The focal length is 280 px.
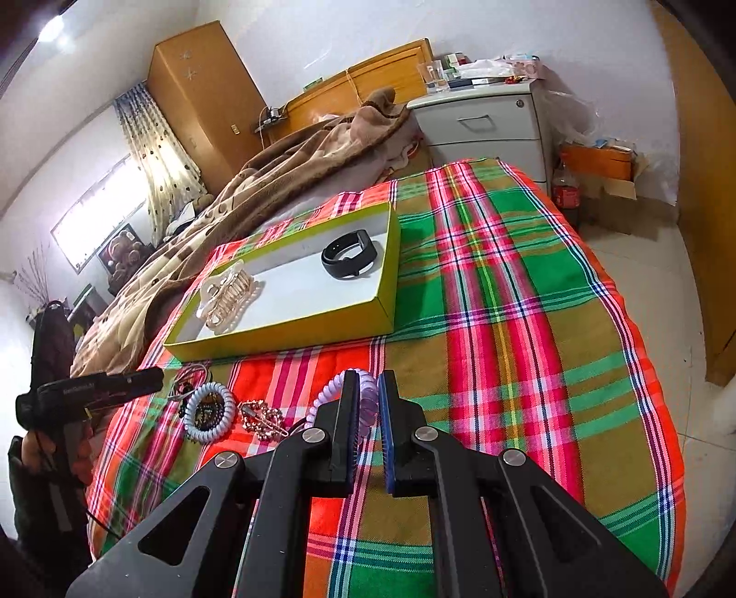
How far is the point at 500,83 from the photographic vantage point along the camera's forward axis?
1.923ft

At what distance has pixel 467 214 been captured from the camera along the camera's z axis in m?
0.263

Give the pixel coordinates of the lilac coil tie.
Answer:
[368, 399]

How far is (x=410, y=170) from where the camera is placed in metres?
0.856

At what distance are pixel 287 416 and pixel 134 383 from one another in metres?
0.164

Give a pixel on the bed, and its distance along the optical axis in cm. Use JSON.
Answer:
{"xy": [506, 295], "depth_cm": 17.9}

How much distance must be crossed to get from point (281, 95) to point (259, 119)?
247 mm

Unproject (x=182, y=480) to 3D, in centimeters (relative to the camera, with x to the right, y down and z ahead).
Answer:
(-15.3, 14.3, 16.6)

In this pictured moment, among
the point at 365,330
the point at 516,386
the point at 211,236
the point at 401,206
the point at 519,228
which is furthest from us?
the point at 211,236

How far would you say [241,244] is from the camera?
0.493m

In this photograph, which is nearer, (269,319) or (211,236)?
(269,319)

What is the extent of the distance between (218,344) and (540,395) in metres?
0.259

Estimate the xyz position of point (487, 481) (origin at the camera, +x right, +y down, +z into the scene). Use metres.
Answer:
(0.031, 0.044, 0.057)

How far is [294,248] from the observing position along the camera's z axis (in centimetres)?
33.7

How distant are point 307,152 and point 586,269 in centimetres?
118.7

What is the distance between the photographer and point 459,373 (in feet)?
0.511

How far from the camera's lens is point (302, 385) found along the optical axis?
19.9cm

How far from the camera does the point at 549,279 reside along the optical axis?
0.170m

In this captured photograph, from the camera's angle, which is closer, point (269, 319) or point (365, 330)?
point (365, 330)
